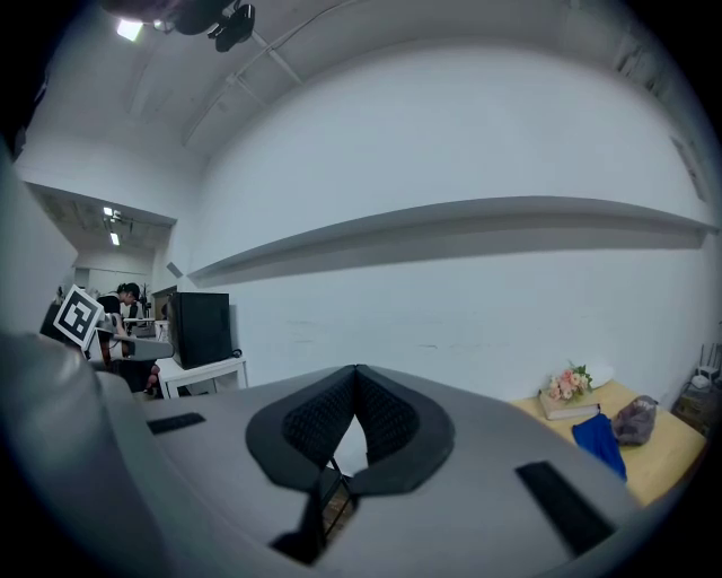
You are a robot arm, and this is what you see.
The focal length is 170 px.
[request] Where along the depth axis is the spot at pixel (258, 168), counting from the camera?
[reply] 93.9 cm.
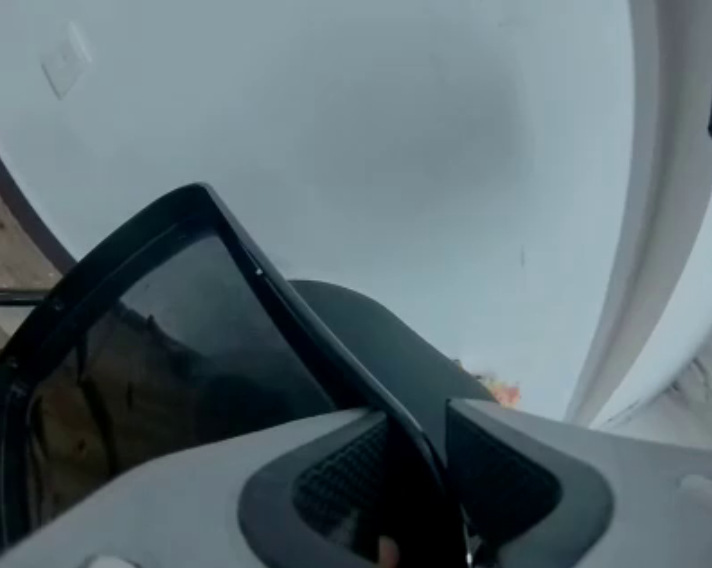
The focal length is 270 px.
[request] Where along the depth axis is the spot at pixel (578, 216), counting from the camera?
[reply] 51.2 cm.
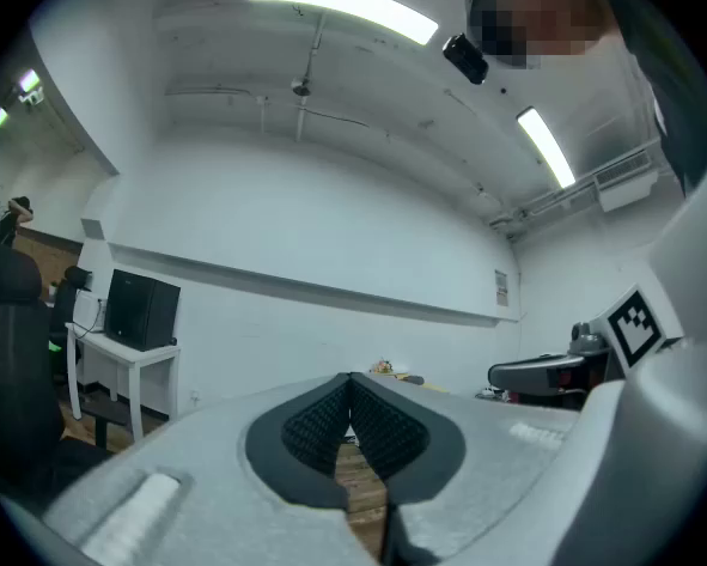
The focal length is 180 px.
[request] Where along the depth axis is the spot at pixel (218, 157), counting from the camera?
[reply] 139.0 cm.
